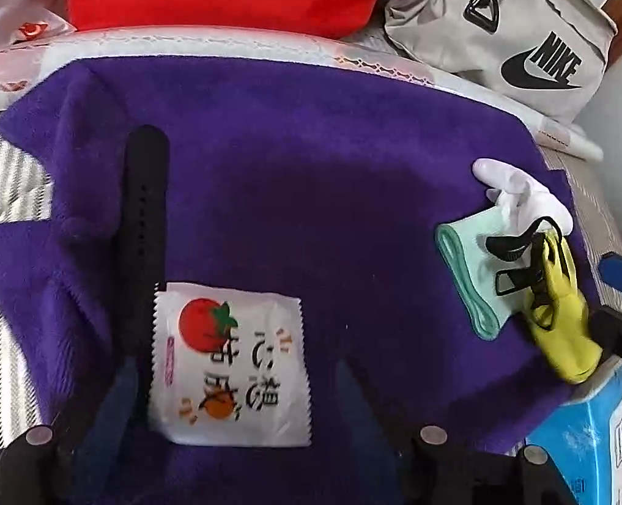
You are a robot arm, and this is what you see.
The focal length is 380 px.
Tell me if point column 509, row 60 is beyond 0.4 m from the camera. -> no
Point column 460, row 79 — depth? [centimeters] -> 26.2
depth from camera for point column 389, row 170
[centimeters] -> 22.4
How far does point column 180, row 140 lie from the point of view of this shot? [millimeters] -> 175
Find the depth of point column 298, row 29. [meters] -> 0.247
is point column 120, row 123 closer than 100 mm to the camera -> no
